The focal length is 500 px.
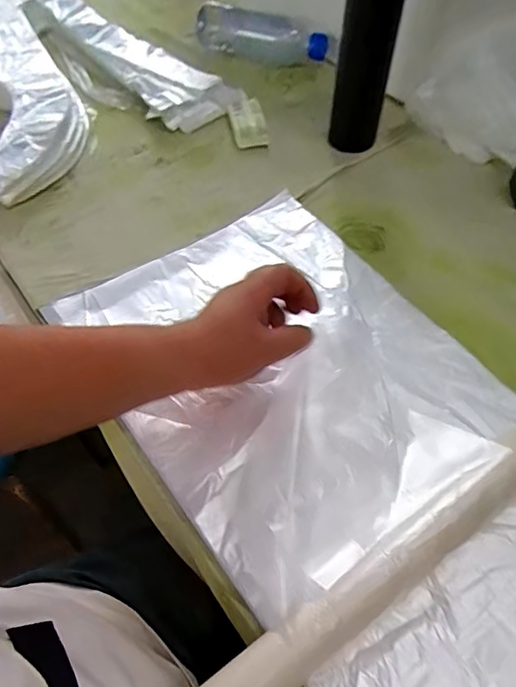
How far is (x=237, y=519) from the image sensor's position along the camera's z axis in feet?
1.239

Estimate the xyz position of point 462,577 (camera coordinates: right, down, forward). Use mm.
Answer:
(154, 178, 350)

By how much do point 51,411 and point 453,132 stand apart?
1.978 feet

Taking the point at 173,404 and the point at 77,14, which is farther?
the point at 77,14

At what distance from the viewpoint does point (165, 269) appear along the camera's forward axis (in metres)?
0.565

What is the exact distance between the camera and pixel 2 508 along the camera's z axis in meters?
0.667

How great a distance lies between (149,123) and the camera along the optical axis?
778 mm

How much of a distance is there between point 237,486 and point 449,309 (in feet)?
1.006

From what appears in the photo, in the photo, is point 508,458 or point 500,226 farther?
point 500,226

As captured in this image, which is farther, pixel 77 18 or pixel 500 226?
pixel 77 18

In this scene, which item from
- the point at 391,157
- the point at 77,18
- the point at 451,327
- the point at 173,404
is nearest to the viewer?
the point at 173,404

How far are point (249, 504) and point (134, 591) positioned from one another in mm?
167

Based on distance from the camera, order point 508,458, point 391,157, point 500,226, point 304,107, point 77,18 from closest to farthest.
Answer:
1. point 508,458
2. point 500,226
3. point 391,157
4. point 304,107
5. point 77,18

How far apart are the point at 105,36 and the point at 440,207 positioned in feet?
1.916

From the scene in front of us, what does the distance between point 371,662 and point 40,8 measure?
1.076 metres

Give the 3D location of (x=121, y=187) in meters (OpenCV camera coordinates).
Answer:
(-0.176, -0.188, 0.696)

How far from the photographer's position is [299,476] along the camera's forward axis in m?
0.366

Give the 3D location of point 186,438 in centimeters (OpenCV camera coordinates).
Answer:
(-6.3, 8.8, 43.3)

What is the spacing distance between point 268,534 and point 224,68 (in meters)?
0.783

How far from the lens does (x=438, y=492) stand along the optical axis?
363 mm

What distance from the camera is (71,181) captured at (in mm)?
688

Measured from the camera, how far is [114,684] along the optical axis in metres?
0.310

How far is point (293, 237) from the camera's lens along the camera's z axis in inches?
23.36
